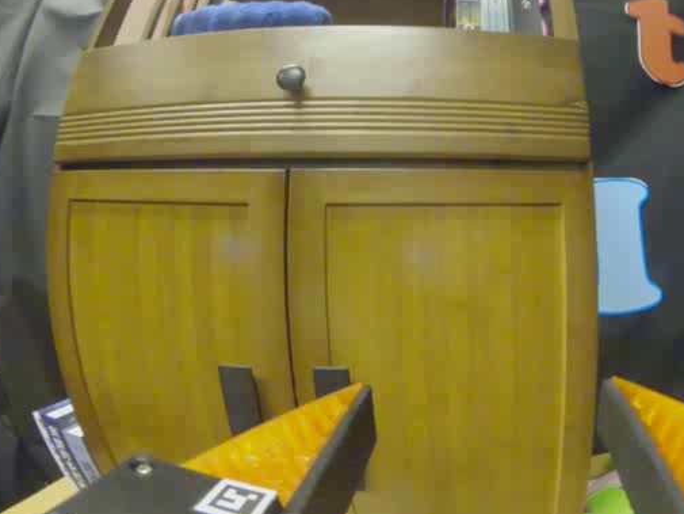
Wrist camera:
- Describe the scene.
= A brown wooden cabinet with one drawer above two closed doors fills most of the view. Gripper fingers with orange parts reach in from the bottom, and something blue and fabric-like rests above the drawer. Dark material hangs behind, with an orange shape and a light blue shape on the right.
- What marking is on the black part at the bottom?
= It has a square black-and-white printed marker.
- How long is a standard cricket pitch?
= 22 yards, about 20 metres
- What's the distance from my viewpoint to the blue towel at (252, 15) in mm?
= 397
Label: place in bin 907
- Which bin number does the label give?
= The label gives bin 907.
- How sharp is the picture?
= It is a bit soft and grainy, though the main shapes are clear.
